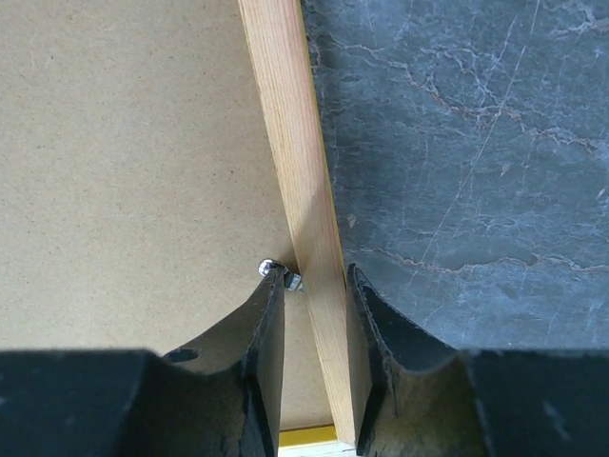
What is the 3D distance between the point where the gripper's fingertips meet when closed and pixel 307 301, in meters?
0.01

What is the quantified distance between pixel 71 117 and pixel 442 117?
0.12 metres

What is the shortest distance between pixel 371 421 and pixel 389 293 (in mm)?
94

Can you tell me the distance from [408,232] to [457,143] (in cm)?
3.7

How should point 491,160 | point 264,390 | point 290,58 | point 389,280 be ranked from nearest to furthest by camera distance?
point 264,390 < point 290,58 < point 491,160 < point 389,280

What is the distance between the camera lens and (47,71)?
0.13m

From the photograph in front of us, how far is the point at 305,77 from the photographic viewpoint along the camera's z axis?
0.12 m

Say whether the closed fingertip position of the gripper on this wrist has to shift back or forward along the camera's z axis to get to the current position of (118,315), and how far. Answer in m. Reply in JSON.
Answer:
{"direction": "forward", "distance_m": 0.026}

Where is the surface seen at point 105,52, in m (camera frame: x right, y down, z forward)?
(-0.061, -0.053, 0.127)

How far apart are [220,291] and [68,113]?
0.272 feet

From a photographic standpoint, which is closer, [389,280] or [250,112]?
[250,112]

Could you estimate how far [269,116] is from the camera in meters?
0.13

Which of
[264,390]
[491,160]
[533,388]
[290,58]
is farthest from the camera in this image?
[491,160]

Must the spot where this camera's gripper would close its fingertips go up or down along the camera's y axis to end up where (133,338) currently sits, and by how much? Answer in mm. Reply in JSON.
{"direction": "down", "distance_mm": 30}

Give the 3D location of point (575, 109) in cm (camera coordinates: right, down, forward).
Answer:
(9.1, -4.0, 13.3)

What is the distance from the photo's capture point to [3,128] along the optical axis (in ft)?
0.46

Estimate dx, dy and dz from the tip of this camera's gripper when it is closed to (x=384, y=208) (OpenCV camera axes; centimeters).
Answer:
(2.5, -2.5, 0.2)

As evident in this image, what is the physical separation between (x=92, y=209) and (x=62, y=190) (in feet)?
0.04

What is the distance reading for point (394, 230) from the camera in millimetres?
156

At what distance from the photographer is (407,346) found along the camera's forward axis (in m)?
0.08

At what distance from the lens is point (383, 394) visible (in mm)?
63

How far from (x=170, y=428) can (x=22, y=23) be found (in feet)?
0.44

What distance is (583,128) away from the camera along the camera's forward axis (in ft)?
0.45

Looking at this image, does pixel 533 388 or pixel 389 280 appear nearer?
pixel 533 388

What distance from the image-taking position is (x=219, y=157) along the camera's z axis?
5.59 inches

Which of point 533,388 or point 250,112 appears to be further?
point 250,112

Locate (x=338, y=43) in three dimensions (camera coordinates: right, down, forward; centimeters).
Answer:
(1.1, -5.7, 12.6)
